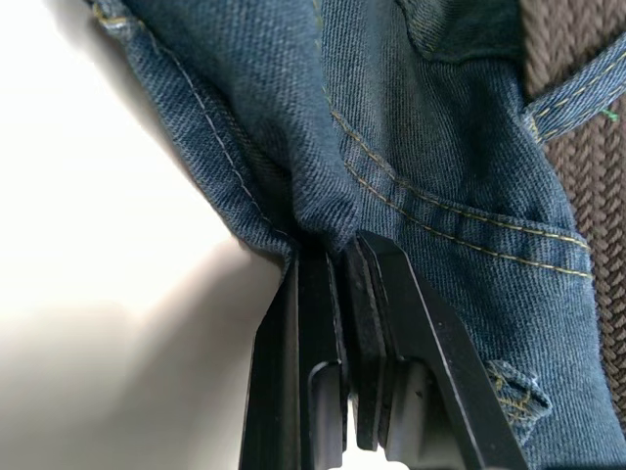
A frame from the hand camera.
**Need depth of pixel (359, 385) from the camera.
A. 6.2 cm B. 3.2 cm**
A

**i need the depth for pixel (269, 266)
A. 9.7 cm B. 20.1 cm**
A

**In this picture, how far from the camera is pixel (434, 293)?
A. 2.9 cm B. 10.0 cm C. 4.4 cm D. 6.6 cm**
D

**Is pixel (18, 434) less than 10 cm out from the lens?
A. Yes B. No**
A

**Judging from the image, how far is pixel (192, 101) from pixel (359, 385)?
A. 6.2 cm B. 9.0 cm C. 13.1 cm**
A

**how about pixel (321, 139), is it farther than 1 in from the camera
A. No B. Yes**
B

